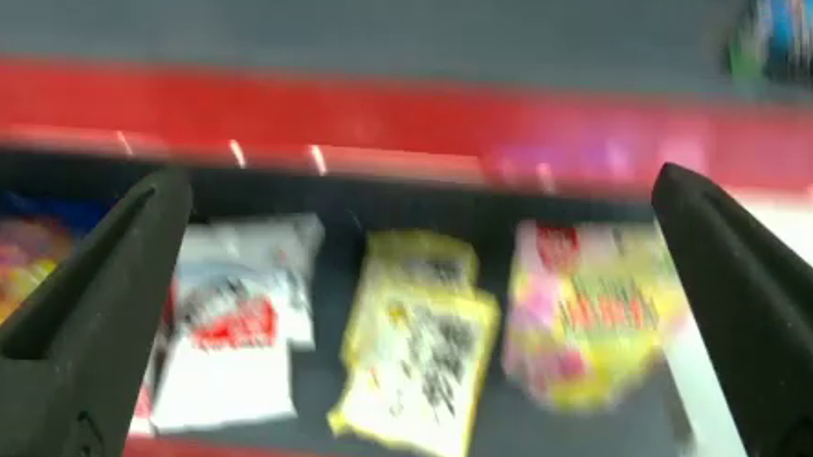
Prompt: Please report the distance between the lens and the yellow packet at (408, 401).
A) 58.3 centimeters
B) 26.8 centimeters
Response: A

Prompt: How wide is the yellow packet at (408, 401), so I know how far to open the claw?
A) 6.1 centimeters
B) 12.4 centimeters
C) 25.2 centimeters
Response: B

